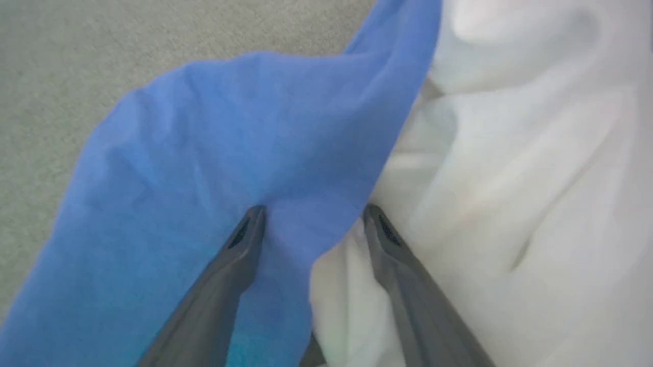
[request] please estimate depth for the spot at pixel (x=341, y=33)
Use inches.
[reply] Roughly 5.7 inches from the viewpoint.
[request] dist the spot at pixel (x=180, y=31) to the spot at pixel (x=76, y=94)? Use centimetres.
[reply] Approximately 6.3 centimetres.
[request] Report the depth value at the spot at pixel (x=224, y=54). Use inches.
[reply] About 5.3 inches.
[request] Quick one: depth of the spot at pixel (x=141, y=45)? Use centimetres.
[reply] Around 13.6 centimetres.
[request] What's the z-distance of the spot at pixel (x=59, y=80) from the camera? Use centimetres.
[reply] The spot at pixel (x=59, y=80) sits about 12.7 centimetres away.
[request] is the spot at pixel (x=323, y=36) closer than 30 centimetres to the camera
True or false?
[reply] True.
